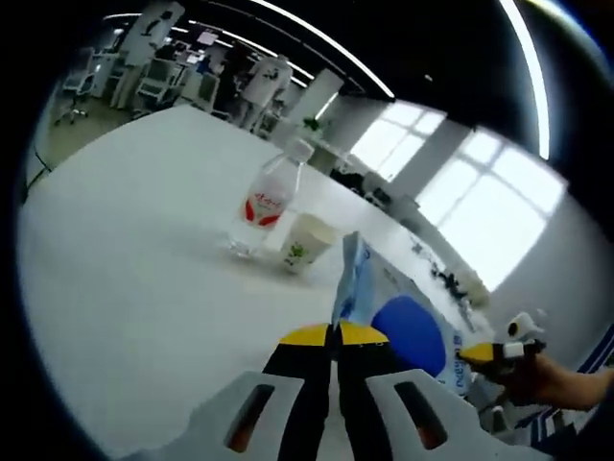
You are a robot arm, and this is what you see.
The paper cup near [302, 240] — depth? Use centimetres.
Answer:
Somewhere near 29.1 cm.
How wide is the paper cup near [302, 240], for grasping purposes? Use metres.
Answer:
About 0.056 m across.
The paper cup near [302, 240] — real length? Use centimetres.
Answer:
9.6 cm, roughly.
